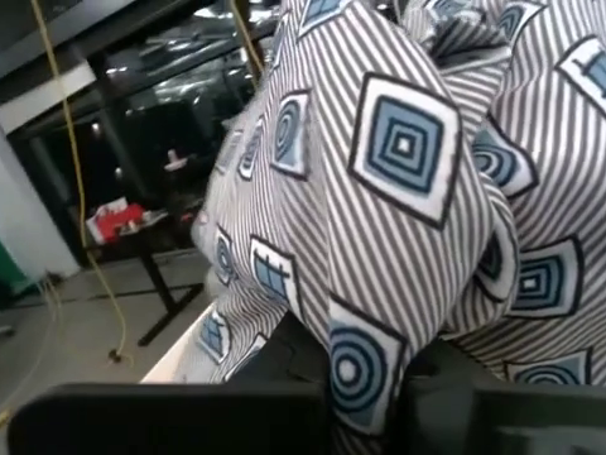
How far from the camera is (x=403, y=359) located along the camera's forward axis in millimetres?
65

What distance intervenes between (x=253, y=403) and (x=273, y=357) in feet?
0.103

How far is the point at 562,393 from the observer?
37 millimetres

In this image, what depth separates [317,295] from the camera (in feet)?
0.252

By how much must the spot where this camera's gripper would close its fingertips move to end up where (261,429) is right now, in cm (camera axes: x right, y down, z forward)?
(-1.1, -0.2, -7.3)

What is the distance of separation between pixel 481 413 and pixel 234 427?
2.3 cm

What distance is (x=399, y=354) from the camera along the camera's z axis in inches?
2.67

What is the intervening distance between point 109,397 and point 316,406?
0.060 ft

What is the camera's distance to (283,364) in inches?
2.53

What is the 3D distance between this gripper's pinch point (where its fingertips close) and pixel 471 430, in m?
0.069

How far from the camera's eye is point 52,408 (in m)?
0.036

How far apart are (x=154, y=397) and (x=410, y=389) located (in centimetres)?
3.8

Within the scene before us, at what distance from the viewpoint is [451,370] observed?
6.4 centimetres

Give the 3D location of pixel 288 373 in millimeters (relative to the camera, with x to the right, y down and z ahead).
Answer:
(-2, 22, 62)

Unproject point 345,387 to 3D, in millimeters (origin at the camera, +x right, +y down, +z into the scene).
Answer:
(7, 26, 67)

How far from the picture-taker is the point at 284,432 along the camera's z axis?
3.7 centimetres

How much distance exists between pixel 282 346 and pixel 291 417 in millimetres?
35

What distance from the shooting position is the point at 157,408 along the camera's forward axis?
0.036 meters

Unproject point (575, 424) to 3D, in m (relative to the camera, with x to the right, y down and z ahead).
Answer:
(0.024, 0.017, 0.036)
